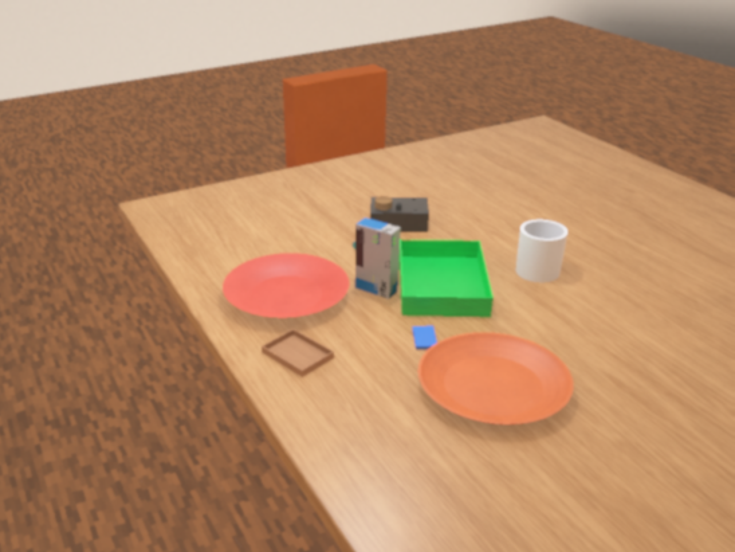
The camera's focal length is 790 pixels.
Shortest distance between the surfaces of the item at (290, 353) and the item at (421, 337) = 12.3cm
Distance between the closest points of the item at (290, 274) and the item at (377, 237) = 1.2cm
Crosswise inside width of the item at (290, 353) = 6.2cm
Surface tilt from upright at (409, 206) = 89 deg
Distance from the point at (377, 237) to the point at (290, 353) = 24.1cm
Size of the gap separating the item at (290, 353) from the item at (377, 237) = 17.1cm
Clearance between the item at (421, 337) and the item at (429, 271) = 3.8cm
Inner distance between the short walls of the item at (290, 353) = 8.4cm
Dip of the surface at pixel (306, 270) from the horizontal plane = 23 deg
